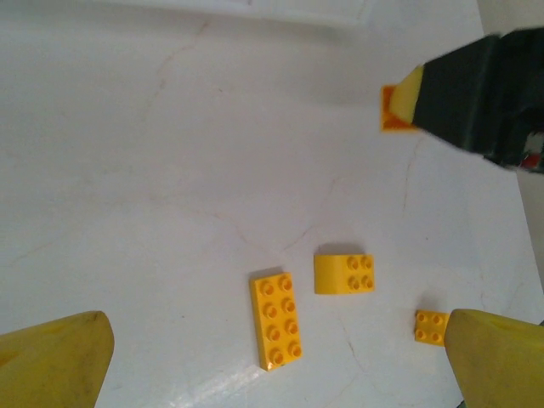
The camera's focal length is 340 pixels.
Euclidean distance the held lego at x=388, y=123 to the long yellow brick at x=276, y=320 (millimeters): 161
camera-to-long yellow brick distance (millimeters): 239
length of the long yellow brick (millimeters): 62
